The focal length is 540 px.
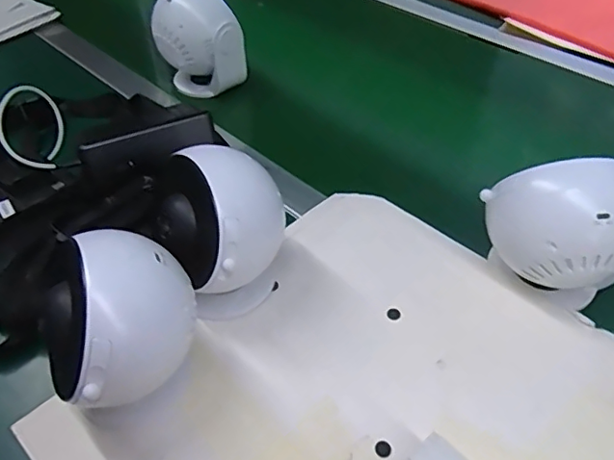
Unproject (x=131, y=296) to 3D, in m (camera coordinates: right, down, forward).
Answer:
(-0.101, 0.039, 0.312)

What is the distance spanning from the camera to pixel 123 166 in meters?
0.50

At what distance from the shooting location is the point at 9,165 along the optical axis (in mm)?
488

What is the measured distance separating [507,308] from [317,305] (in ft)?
0.49

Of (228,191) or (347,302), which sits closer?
(228,191)

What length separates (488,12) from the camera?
79.6 cm

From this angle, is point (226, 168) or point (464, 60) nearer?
point (226, 168)

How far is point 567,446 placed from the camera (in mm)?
344

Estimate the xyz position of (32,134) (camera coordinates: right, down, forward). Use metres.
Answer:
(-0.312, -0.109, 0.613)

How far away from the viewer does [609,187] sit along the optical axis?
1.158ft

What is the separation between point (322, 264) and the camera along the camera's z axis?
46.3cm

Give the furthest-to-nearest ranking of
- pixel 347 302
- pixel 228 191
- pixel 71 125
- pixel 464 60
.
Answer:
pixel 464 60, pixel 71 125, pixel 347 302, pixel 228 191

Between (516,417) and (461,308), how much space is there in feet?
0.30

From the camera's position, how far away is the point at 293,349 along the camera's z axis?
404mm

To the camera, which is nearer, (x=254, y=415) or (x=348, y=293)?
(x=254, y=415)

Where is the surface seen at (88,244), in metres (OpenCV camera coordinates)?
(-0.132, 0.009, 0.325)

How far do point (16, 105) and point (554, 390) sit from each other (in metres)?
0.60

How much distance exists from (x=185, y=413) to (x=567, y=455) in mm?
249

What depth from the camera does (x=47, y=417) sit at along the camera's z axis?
1.213 feet

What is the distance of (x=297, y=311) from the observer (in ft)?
1.41

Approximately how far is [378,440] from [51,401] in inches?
8.94

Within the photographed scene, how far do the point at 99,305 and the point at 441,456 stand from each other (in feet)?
0.69

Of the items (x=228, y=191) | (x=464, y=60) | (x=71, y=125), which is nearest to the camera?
(x=228, y=191)
